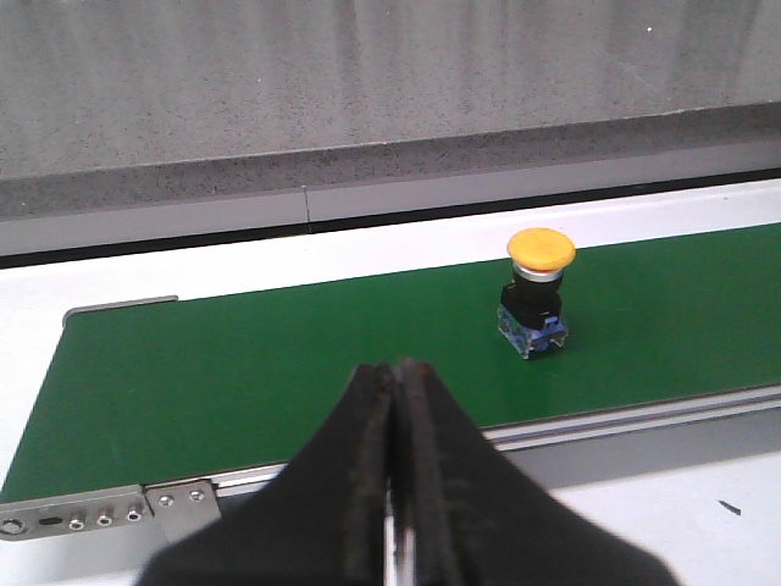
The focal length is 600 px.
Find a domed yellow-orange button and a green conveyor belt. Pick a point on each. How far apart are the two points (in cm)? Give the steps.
Domed yellow-orange button: pixel (538, 249), depth ≈ 33.4 cm
Green conveyor belt: pixel (166, 391), depth ≈ 36.7 cm
Offset across the image ≈ 23.5 cm
Depth offset = 36.7 - 33.4 = 3.3 cm
Straight-line distance = √(offset across the image² + depth offset²) = √(23.5² + 3.3²) = 23.7 cm
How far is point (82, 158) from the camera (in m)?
0.55
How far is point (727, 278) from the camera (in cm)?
42.7
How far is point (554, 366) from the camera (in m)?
0.37
